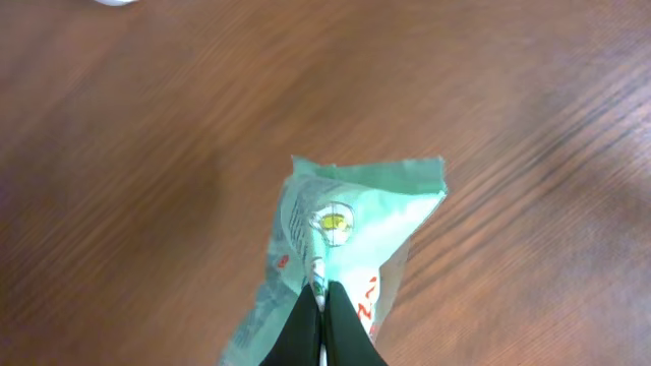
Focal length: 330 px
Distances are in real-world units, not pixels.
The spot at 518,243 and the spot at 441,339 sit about 8 cm from each other.
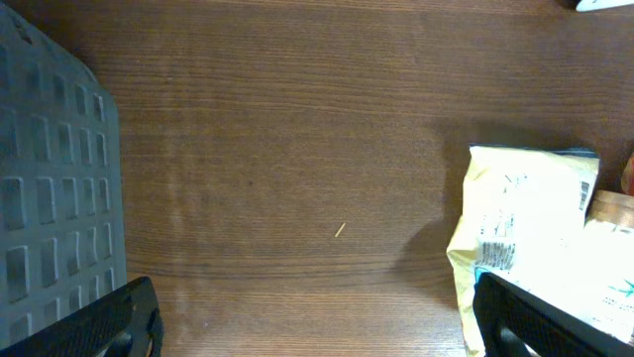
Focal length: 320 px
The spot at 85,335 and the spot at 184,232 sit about 26 cm from each other.
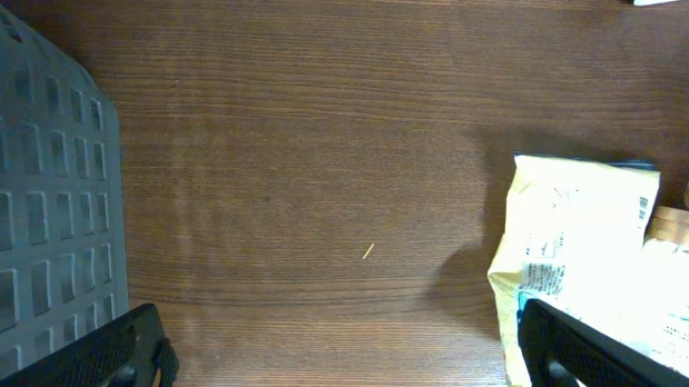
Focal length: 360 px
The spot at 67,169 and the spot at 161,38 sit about 15 cm from each other.
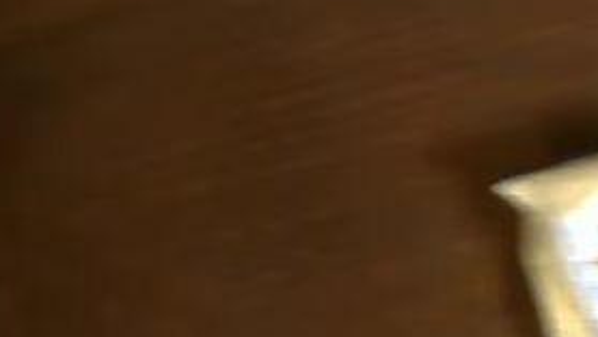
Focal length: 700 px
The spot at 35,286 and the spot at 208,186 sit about 10 cm from each other.
